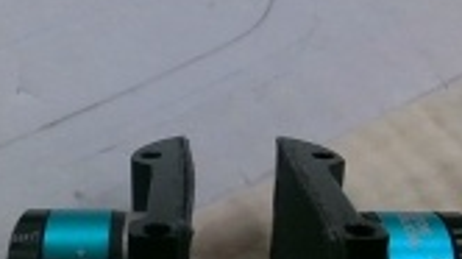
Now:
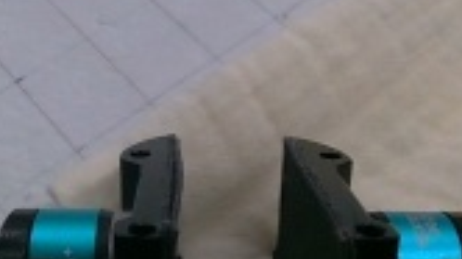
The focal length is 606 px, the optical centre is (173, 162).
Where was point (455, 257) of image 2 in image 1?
on the gripper
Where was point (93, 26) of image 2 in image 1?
hidden
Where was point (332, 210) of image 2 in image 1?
on the gripper
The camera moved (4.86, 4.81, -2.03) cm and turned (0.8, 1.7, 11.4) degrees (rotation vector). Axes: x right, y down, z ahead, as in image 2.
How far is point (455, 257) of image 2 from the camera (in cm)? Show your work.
Match in image 1: it moves with the camera, so can't triangulate
Depth ≈ 7.7 cm
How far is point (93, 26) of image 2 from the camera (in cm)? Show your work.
Match in image 1: hidden, so can't triangulate
Depth ≈ 14.5 cm
